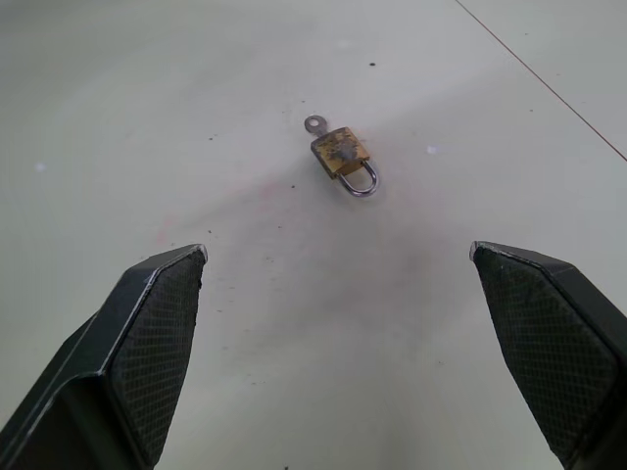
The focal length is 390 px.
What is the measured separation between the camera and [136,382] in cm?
6.3

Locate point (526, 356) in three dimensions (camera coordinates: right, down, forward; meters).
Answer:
(0.045, 0.025, 0.079)

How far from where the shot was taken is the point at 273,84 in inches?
8.98

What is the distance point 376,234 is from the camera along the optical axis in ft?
0.594

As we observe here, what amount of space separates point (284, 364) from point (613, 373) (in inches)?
4.17

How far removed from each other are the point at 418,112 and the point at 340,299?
0.118 meters

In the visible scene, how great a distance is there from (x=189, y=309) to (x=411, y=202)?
0.428ft

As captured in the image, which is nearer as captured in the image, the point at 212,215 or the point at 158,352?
the point at 158,352

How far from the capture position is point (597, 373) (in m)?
0.060

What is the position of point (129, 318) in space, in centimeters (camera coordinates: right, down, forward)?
(-3.0, 1.4, 6.4)

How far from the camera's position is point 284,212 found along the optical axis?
19.0 cm

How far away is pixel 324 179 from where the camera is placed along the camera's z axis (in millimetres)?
197

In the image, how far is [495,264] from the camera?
93mm

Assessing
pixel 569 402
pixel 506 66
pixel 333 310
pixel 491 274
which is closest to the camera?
pixel 569 402

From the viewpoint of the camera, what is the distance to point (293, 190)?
196 mm

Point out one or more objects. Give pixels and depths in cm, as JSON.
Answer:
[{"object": "small thin silvery key", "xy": [315, 123], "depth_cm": 21.3}]

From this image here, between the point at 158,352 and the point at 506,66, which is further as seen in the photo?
the point at 506,66

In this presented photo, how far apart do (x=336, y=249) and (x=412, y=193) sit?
1.91 inches
